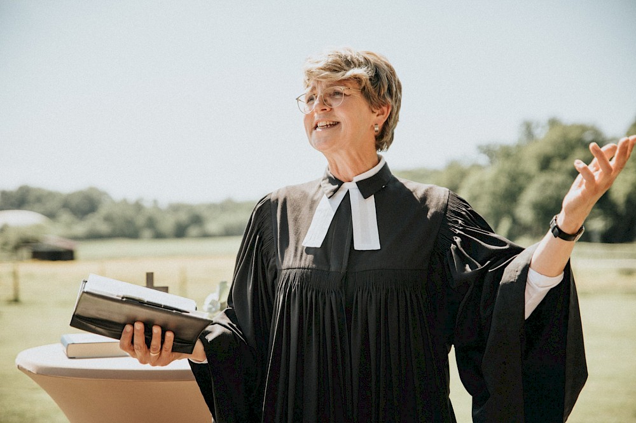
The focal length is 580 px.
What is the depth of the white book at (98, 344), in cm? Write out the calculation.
Edges: (60, 338), (127, 355)
Physical size: about 21.6 cm
Size in the image = sqrt((127 - 60)^2 + (355 - 338)^2) = 69 px
Depth = focal length * physical size / size in the image = 580 * 21.6 / 69 = 181.6 cm
